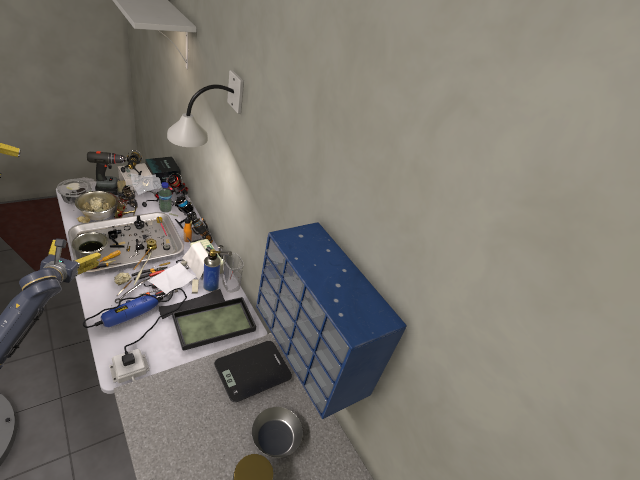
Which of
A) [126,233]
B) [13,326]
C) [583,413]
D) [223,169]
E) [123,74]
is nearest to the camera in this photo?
[583,413]

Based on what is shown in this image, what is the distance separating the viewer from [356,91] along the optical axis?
0.940 meters

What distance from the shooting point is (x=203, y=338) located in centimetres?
158.9

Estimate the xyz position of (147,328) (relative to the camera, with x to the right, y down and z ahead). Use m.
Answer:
(-0.656, 0.336, 1.578)

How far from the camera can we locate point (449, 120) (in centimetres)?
74.4

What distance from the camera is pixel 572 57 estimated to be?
558 millimetres

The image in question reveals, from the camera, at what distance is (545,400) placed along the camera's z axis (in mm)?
692

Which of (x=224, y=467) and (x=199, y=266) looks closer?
(x=224, y=467)

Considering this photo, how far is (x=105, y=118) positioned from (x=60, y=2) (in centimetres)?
76.0

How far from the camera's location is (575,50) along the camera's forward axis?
553 millimetres

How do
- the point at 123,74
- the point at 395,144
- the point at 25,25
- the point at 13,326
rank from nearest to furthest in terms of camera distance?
the point at 395,144 → the point at 13,326 → the point at 25,25 → the point at 123,74

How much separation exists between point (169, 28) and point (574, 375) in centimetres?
174.3

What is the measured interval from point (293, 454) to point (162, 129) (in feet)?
6.578

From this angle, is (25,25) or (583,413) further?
(25,25)

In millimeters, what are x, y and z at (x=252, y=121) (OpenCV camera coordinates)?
(-232, -407, 1424)

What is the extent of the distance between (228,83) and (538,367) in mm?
1350

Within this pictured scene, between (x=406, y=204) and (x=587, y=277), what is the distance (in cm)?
36.8

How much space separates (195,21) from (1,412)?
1.940 meters

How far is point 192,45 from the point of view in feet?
5.815

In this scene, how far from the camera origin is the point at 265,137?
1366 millimetres

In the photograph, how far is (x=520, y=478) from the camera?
2.516 feet

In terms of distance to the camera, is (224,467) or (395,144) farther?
(224,467)

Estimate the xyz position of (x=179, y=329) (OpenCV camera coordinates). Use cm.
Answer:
(-54.1, 34.5, 159.9)
